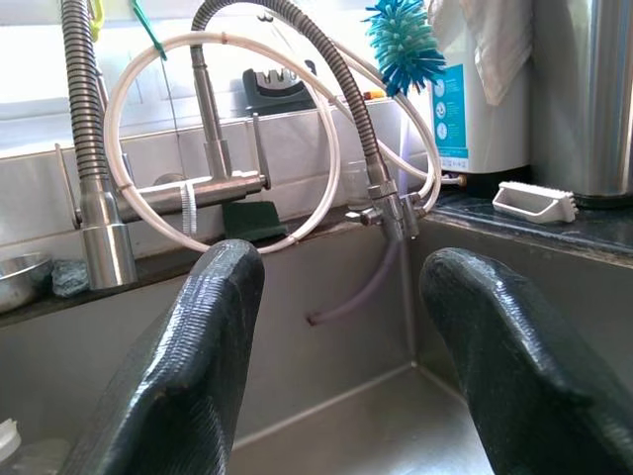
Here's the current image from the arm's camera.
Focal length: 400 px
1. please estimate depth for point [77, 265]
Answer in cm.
36.9
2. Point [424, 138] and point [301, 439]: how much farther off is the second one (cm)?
6.3
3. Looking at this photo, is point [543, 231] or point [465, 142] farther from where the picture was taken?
point [465, 142]
